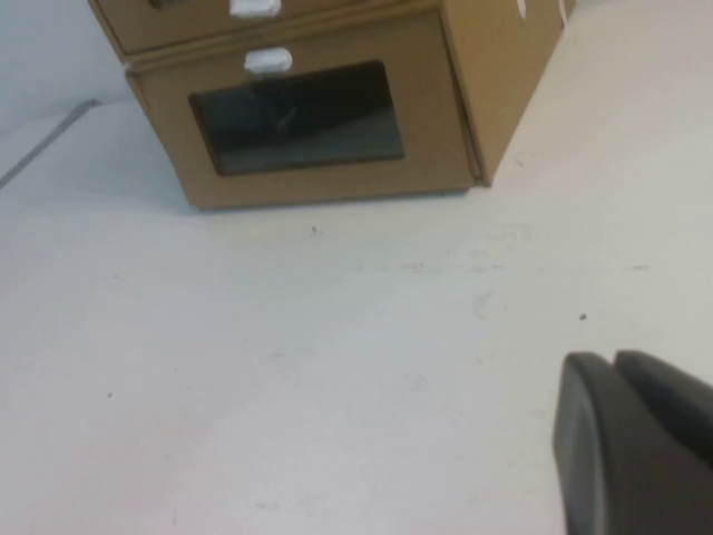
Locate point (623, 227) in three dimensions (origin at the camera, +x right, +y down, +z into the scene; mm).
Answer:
(168, -33, 411)

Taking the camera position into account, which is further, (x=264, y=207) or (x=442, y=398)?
(x=264, y=207)

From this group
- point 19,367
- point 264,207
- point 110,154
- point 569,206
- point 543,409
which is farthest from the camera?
point 110,154

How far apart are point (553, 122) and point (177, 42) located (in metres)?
0.305

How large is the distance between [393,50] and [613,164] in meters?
0.171

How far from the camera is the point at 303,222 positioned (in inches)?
21.92

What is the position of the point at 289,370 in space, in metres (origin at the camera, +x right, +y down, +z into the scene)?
(-0.035, 0.054, 0.407)

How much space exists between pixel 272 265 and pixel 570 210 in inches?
8.64

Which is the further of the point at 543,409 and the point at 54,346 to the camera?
the point at 54,346

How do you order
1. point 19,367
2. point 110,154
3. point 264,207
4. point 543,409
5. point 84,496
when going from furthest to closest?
point 110,154
point 264,207
point 19,367
point 84,496
point 543,409

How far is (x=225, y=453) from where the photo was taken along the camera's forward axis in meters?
0.369

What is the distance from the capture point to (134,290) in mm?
558

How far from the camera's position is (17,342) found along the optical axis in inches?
21.74

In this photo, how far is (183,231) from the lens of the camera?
620mm

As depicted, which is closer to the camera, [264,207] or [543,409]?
[543,409]

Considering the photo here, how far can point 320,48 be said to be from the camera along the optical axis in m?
0.477

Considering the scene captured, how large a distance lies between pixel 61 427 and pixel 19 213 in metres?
0.467

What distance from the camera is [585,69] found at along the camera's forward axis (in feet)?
2.019

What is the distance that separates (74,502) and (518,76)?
458 millimetres

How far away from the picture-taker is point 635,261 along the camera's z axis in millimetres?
383

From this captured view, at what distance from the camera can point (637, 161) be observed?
464 millimetres

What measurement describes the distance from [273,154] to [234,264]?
9.9 cm

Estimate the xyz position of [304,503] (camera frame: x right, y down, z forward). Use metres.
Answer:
(-0.020, 0.106, 0.323)
